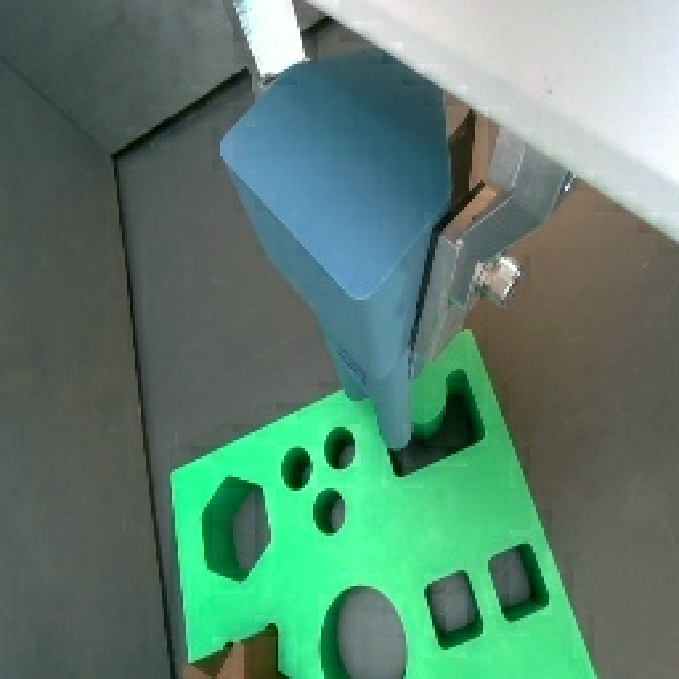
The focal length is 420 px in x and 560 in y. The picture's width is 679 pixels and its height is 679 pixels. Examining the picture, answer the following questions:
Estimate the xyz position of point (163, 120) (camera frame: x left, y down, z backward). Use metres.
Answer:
(0.191, -0.189, -0.468)

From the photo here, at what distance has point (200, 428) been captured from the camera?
36.6 centimetres

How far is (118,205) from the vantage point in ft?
1.48

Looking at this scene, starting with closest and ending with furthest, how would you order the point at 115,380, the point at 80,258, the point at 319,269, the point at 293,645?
1. the point at 319,269
2. the point at 293,645
3. the point at 115,380
4. the point at 80,258

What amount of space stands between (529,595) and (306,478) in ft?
0.55

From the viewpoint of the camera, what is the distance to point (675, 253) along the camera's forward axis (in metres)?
0.32

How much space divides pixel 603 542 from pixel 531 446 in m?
0.06

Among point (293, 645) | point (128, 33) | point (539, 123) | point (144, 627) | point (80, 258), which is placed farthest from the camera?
point (128, 33)

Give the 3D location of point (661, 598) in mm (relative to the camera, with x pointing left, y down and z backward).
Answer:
(-210, 122, -263)

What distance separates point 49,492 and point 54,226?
19.6cm

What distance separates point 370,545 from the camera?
263mm

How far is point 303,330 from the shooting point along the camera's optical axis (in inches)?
14.55

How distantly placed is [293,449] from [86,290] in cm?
24.5

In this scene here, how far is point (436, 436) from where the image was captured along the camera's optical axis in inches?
12.40

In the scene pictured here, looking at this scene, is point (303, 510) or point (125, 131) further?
point (125, 131)

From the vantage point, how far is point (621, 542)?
27.5 centimetres

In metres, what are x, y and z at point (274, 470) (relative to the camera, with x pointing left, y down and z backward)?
(0.040, 0.067, -0.289)

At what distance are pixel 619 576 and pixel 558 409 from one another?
89 mm

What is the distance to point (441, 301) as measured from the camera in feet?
0.40

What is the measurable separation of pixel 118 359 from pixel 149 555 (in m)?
0.14

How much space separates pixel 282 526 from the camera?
27.8cm

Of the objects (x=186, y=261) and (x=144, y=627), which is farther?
(x=186, y=261)
